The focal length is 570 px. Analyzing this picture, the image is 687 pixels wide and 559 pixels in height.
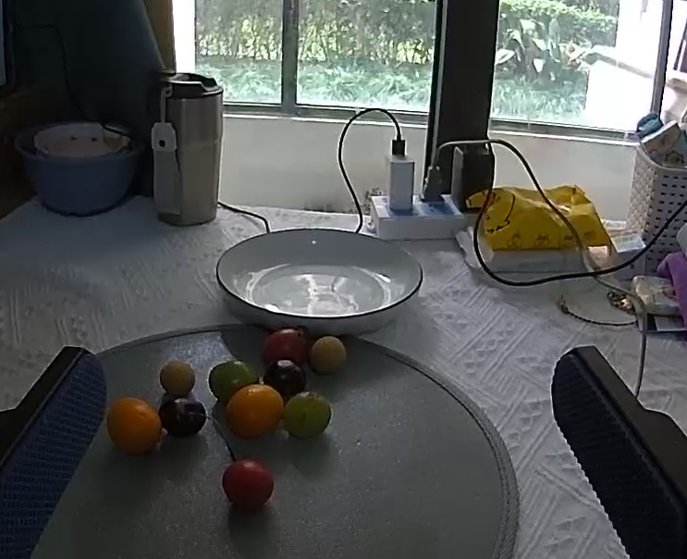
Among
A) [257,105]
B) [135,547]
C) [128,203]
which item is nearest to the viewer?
[135,547]

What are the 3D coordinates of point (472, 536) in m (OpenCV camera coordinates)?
(0.069, 0.142, 0.284)

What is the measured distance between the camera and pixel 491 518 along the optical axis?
0.294 m

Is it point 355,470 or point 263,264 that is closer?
point 355,470

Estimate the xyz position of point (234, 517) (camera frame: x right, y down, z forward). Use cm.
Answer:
(-5.8, 13.3, 29.1)

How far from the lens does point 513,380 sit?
1.343 feet

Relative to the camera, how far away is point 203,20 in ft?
6.539

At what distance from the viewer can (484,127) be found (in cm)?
68.2

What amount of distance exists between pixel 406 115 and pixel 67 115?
1579 millimetres

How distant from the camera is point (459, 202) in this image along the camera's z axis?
63.0cm

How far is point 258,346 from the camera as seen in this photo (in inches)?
17.31

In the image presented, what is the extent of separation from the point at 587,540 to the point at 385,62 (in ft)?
6.578

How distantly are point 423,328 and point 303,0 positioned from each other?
1819 millimetres

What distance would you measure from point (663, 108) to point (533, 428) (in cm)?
218.5

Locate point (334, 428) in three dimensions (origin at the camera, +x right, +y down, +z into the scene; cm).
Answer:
(-0.6, 9.7, 36.2)

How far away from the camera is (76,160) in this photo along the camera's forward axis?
1.851ft

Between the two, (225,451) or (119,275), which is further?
(119,275)

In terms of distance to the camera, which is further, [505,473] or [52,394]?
[505,473]

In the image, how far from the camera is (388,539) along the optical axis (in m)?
0.284

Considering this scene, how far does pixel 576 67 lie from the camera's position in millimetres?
2009

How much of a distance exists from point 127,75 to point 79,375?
59.1cm

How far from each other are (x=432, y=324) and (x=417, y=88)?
1.784 m

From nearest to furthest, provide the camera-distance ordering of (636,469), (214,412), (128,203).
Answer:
(636,469), (214,412), (128,203)
